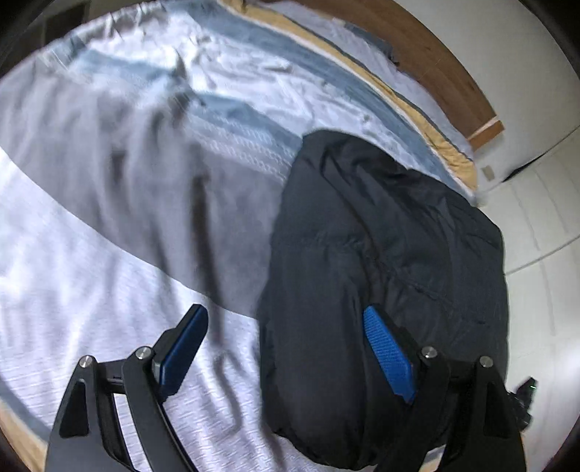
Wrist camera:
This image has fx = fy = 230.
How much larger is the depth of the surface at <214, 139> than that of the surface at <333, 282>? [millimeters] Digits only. 112
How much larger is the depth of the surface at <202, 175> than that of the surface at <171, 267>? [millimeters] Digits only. 47
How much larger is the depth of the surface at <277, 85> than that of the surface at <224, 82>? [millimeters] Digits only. 66
